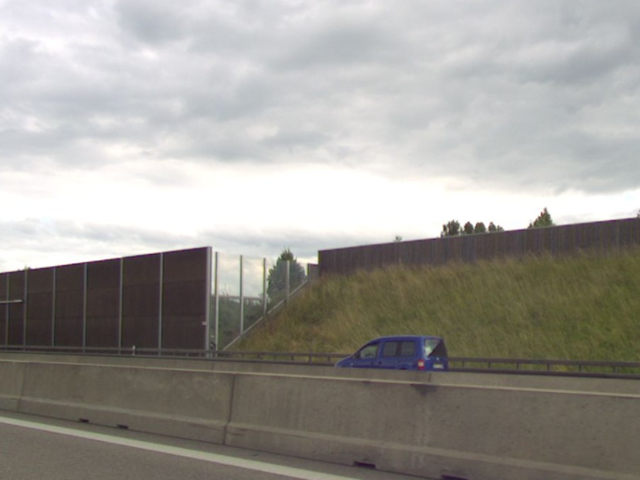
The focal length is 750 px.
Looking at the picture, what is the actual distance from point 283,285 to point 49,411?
47.2 m

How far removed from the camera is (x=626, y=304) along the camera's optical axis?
111 ft

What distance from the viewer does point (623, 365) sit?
25316 mm

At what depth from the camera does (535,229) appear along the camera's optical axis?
164 ft

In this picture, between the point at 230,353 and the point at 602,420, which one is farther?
the point at 230,353

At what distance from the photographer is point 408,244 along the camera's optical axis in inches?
1918

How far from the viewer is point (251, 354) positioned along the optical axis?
45.4 metres

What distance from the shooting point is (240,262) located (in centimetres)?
4992

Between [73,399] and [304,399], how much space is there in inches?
215

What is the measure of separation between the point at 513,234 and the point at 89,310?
30.9 m

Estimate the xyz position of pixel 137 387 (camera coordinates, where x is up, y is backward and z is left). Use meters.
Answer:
(-2.10, -10.97, 2.63)

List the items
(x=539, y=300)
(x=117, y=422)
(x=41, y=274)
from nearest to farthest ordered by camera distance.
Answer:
1. (x=117, y=422)
2. (x=539, y=300)
3. (x=41, y=274)

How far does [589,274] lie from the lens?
37.7m

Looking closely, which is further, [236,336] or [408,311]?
[236,336]

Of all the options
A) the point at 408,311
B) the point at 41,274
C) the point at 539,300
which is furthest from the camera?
the point at 41,274

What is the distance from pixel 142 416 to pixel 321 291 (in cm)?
4022

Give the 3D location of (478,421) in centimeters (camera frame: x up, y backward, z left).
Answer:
(-163, -673, -147)

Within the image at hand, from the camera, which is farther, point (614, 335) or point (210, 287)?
point (210, 287)

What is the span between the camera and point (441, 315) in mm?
40663

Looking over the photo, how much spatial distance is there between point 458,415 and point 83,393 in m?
7.22

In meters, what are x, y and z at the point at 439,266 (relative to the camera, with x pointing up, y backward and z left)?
(-1.61, -46.93, -7.57)

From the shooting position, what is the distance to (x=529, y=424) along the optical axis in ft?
20.9

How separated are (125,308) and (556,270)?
28.7 meters
